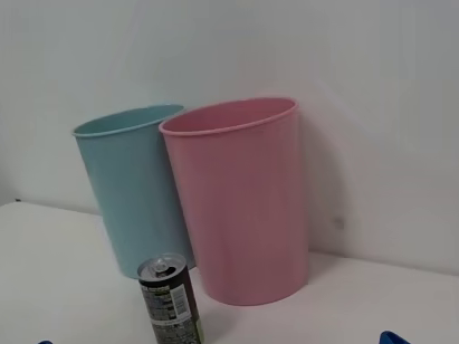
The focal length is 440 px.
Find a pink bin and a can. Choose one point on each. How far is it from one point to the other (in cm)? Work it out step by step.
Pink bin: pixel (240, 185), depth ≈ 47.1 cm
Can: pixel (168, 290), depth ≈ 43.8 cm
Difference across the image ≈ 13.0 cm
Depth difference = 47.1 − 43.8 = 3.3 cm
Total distance = √(difference across the image² + depth difference²) = √(13.0² + 3.3²) = 13.4 cm
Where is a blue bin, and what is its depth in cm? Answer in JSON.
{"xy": [128, 166], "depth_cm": 55.7}
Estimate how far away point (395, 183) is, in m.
0.518
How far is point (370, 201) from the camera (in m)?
0.547
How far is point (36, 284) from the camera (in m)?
0.689
